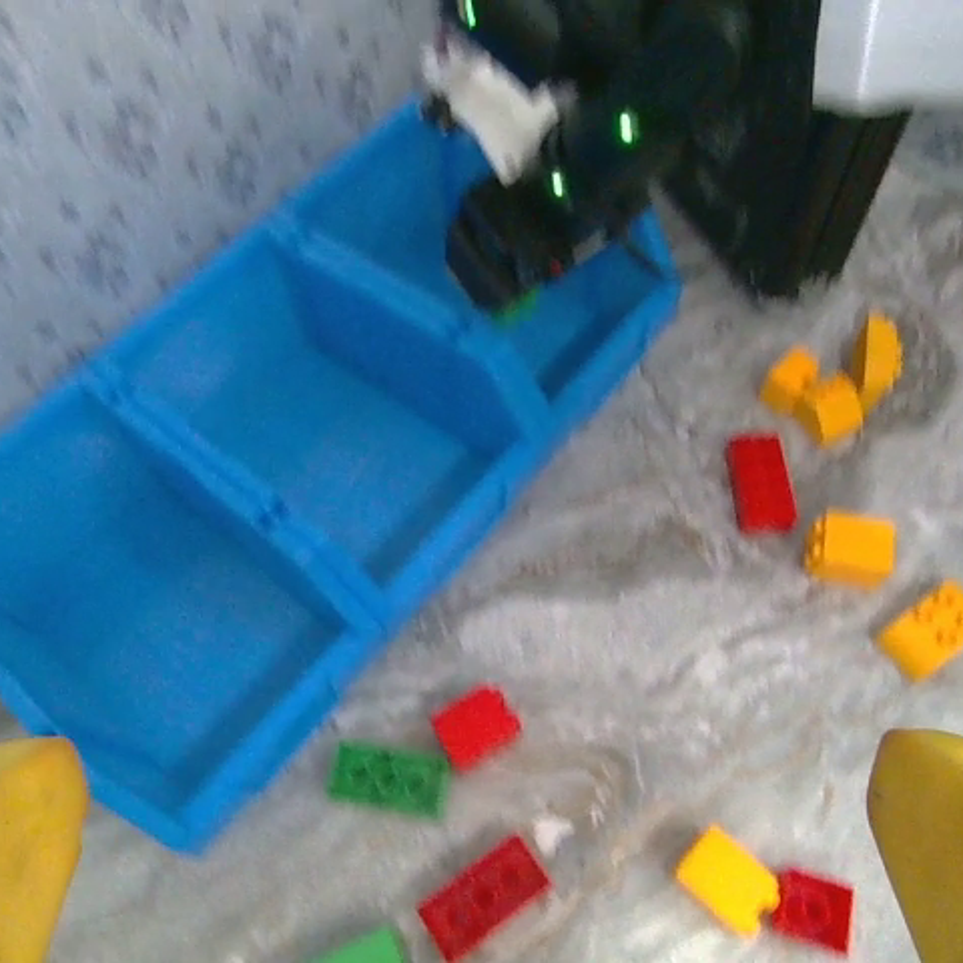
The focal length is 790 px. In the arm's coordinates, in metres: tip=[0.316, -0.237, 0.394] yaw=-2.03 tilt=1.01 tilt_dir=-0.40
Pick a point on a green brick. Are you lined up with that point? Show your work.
Green brick: at (400, 781)
Spot straight below the gripper: (545, 933)
Gap right in the picture ≈ -0.075 m
Gap up in the picture ≈ 0.072 m
Picture right, in the arm's axes = (cos(yaw), sin(yaw)) = (cos(-2.03), sin(-2.03)) = (-0.443, -0.896)
Picture up, in the arm's axes = (-sin(yaw), cos(yaw)) = (0.896, -0.443)
Move = gap right × picture right + gap up × picture up = -0.075 × (-0.443, -0.896) + 0.072 × (0.896, -0.443) = (0.098, 0.035) m
New position = tip + move = (0.316, -0.237) + (0.098, 0.035) = (0.414, -0.202) m
Distance to move = √(0.098² + 0.035²) = 0.104 m
Lined up (within 0.02 m)? 0.104 ≥ 0.02, so no
